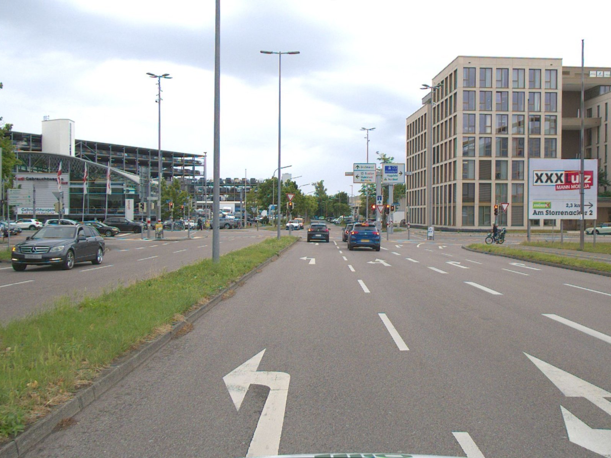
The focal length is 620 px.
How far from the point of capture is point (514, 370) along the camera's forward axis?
21.4 feet

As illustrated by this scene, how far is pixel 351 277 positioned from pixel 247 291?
14.6ft

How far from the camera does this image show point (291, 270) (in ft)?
63.7

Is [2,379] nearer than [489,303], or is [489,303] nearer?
[2,379]

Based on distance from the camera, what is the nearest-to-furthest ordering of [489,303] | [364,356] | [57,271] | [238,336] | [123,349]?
[123,349] < [364,356] < [238,336] < [489,303] < [57,271]

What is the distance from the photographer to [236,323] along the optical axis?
929 cm

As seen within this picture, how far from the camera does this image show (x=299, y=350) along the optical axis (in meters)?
7.41

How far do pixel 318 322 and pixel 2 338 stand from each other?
14.3ft

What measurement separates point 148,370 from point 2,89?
4637cm

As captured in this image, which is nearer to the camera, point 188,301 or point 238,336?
point 238,336

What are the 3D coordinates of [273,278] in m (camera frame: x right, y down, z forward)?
(-0.84, 1.25, 16.43)

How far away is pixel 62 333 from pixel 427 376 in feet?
13.4

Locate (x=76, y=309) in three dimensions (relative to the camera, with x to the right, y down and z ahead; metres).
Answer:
(-3.12, 1.05, 8.56)

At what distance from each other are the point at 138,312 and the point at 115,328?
3.58ft

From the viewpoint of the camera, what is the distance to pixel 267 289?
13828 mm

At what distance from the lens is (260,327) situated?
897cm

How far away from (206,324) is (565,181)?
1634 inches

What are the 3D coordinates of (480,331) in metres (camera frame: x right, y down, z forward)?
(2.50, 1.40, 8.73)

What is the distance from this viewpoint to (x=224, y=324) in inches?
362

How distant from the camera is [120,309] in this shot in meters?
9.11

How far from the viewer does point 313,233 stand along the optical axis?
47566mm

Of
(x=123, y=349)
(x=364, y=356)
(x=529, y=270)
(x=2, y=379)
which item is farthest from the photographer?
(x=529, y=270)

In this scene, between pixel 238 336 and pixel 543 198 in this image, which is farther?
pixel 543 198
